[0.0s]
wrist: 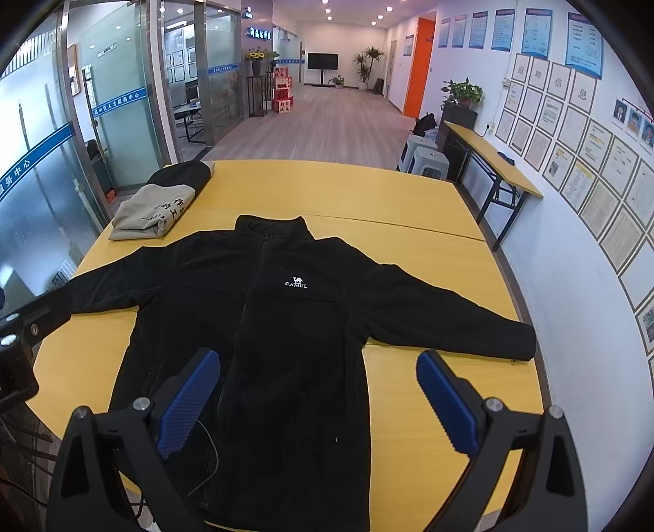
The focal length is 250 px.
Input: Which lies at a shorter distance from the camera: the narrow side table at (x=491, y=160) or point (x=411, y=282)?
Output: Point (x=411, y=282).
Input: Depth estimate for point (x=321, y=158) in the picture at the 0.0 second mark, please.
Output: 108.5 inches.
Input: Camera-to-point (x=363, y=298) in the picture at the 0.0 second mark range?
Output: 20.9 inches.
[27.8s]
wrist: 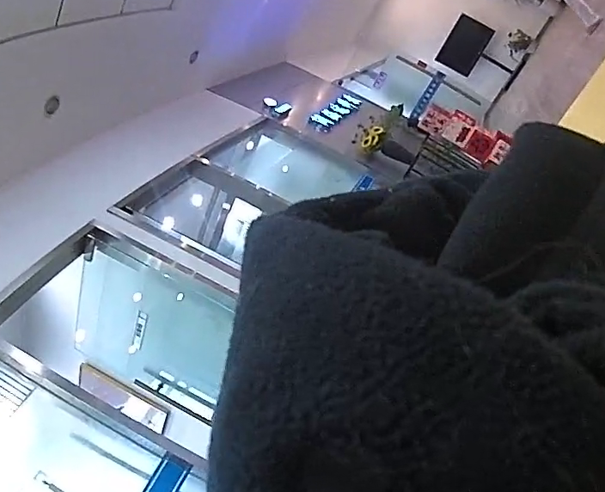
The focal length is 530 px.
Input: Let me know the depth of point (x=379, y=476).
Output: 2.7 inches.
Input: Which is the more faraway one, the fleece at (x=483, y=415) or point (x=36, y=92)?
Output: Point (x=36, y=92).
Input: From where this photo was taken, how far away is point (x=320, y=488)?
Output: 2.8 inches.
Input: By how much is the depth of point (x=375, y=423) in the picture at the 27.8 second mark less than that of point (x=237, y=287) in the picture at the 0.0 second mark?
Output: 18.3 inches.
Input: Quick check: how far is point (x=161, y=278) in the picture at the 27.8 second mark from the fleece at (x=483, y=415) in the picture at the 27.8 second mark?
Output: 117.3 inches.
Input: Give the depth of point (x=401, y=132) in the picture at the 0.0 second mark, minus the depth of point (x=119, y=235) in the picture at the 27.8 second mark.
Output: 32.7 inches.
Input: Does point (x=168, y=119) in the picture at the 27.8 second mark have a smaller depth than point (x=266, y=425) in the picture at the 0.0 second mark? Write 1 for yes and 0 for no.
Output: 0
